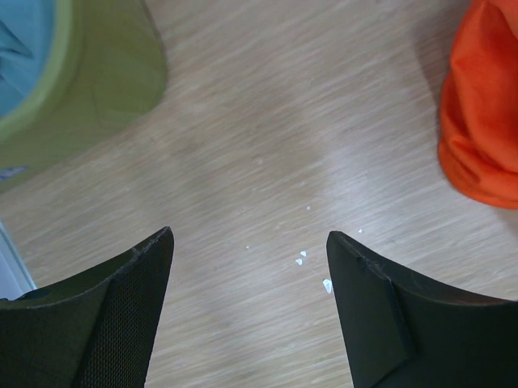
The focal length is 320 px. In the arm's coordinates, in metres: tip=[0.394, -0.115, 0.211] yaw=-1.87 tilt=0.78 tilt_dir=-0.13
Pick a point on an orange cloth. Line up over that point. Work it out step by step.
Orange cloth: at (479, 99)
Where the gripper would land: (284, 192)
Offset right in the picture ≈ 0.169 m
Offset up in the picture ≈ 0.088 m
Picture right, in the arm's axes = (cos(yaw), sin(yaw)) = (cos(-1.87), sin(-1.87)) = (-0.295, -0.956)
Picture up, in the arm's axes = (-sin(yaw), cos(yaw)) = (0.956, -0.295)
Move = offset right * picture right + offset up * picture up = 0.169 * (-0.295, -0.956) + 0.088 * (0.956, -0.295) = (0.034, -0.188) m
Goal = tip + move = (0.394, -0.115) + (0.034, -0.188) = (0.428, -0.303) m
Distance to move = sqrt(0.034^2 + (-0.188)^2) = 0.191 m
Lined up to begin with (within 0.02 m)? 0.191 >= 0.02, so no
